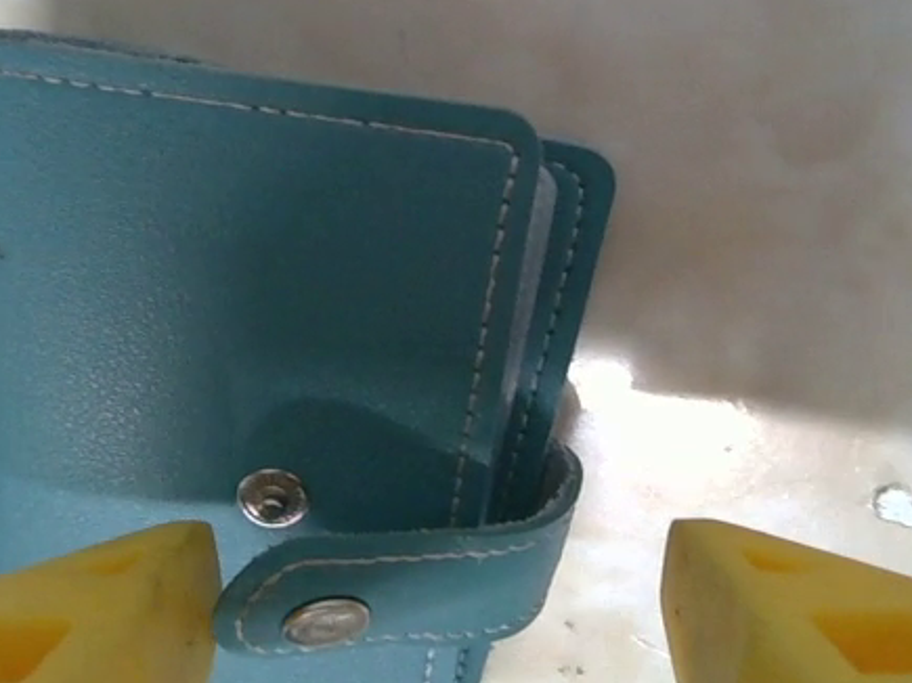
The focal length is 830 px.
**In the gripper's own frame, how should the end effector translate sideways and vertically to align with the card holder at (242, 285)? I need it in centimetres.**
left 2.2, then up 2.9

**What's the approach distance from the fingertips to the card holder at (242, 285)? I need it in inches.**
0.5

